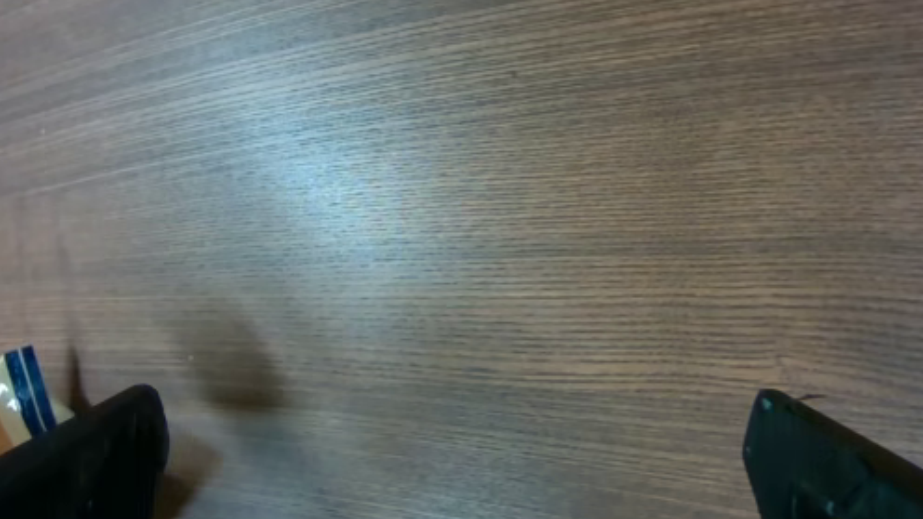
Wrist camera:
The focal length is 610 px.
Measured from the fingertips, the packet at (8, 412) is 12.7 in away.
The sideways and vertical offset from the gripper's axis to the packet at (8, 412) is 9.1 in left and 6.2 in down.
